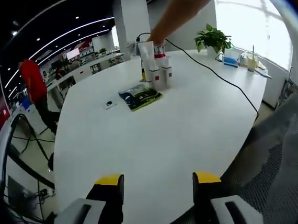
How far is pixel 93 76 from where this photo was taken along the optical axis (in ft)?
2.741

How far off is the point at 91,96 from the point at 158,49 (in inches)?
14.17

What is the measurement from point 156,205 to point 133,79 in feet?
1.757

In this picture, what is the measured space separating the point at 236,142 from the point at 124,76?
24.12 inches

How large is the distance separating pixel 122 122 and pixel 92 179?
0.163m

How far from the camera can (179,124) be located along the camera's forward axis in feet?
0.829

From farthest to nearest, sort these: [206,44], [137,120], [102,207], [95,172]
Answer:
1. [206,44]
2. [137,120]
3. [95,172]
4. [102,207]

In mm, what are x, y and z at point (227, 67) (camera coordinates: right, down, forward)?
(564, -348, 621)

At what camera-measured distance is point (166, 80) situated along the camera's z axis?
393 mm

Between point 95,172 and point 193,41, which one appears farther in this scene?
point 193,41

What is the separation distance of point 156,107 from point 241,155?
25.8 cm

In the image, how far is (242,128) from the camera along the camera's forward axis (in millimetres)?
205

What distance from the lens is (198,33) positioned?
0.877 metres

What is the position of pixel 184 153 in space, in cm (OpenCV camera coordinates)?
(6.7, 7.8, 19.0)

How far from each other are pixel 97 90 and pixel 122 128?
0.357 metres

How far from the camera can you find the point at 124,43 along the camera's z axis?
2.363 m

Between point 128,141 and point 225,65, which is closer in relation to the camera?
point 128,141

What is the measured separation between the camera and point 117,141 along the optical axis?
238 millimetres

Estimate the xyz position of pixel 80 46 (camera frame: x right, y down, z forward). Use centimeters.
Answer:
(-345.6, -339.6, 404.6)

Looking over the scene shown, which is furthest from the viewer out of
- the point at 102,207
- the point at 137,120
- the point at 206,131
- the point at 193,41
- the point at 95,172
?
the point at 193,41

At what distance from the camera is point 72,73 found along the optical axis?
1.830 metres

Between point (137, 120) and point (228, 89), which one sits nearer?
point (137, 120)

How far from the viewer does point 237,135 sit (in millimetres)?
193
